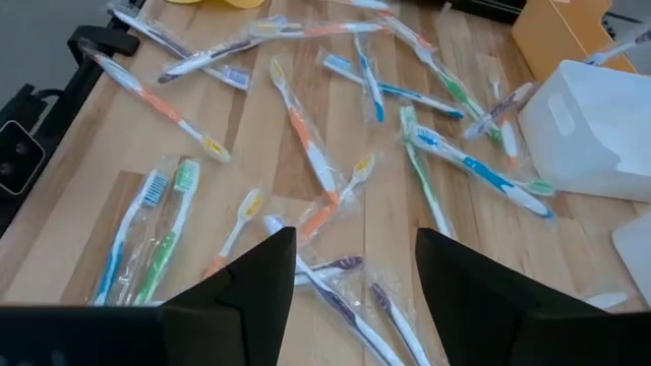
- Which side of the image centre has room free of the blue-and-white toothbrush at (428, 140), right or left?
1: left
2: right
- 1
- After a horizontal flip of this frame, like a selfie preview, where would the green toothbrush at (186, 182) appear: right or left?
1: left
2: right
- 2
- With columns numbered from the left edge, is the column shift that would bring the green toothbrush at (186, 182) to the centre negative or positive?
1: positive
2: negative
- 1
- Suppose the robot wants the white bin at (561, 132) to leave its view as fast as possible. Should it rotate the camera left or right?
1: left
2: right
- 1
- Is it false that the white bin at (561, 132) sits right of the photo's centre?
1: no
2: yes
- 1
